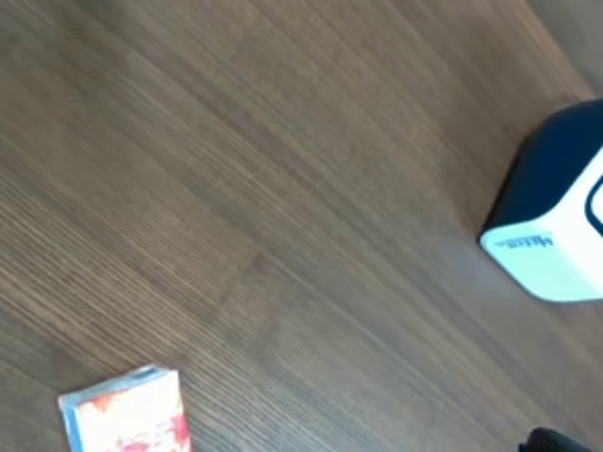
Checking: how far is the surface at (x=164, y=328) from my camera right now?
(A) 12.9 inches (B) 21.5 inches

(A) 12.9 inches

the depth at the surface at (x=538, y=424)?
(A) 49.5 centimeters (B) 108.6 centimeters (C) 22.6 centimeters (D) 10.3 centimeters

(A) 49.5 centimeters

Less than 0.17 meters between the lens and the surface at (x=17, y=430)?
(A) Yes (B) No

(B) No

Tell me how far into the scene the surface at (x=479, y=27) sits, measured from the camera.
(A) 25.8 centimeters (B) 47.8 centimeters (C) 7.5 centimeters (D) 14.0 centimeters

(B) 47.8 centimeters

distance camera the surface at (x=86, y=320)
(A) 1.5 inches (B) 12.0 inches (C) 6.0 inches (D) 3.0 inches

(B) 12.0 inches

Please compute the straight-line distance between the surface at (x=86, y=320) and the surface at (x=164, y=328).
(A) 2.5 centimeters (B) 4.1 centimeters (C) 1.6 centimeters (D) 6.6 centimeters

(B) 4.1 centimeters

